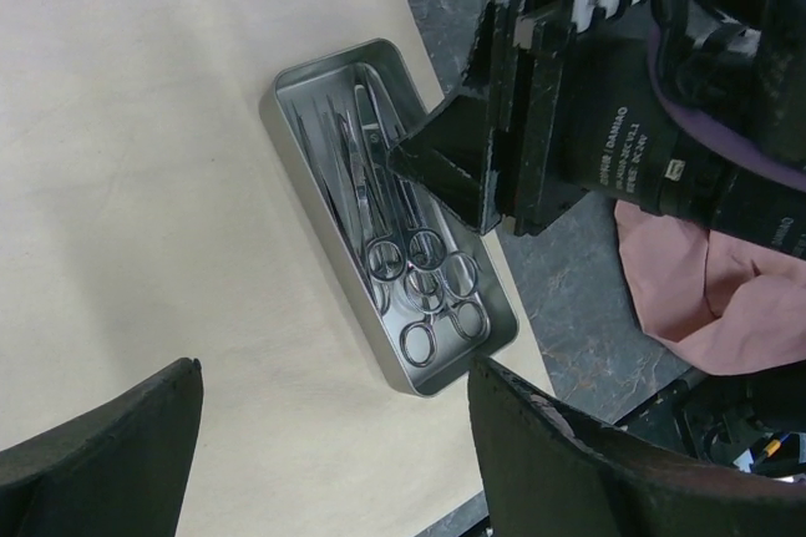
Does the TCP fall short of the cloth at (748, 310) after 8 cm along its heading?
Yes
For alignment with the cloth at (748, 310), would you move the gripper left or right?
Right for the cloth at (748, 310).
